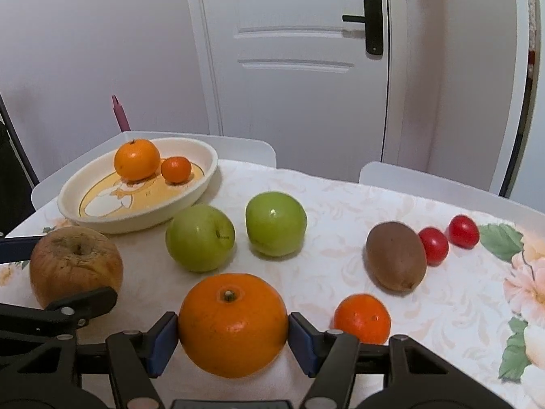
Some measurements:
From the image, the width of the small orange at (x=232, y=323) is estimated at 4.9 centimetres.
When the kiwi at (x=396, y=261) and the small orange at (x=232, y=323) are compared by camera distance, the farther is the kiwi.
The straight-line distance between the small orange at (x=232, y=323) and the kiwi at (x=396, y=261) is 14.5 centimetres.
